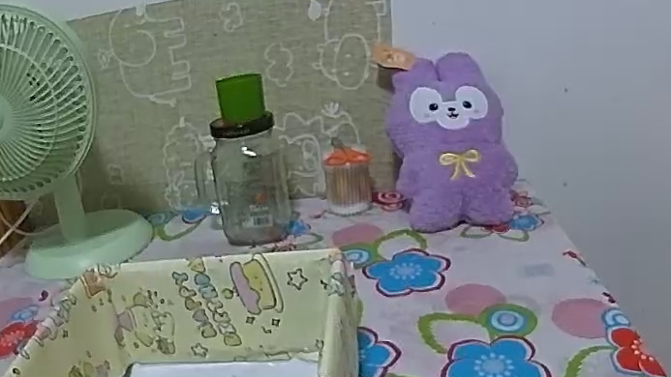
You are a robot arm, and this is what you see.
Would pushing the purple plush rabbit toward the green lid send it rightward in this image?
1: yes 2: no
2
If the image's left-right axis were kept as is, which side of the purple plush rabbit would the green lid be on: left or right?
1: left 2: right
1
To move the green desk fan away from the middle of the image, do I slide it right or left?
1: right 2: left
2
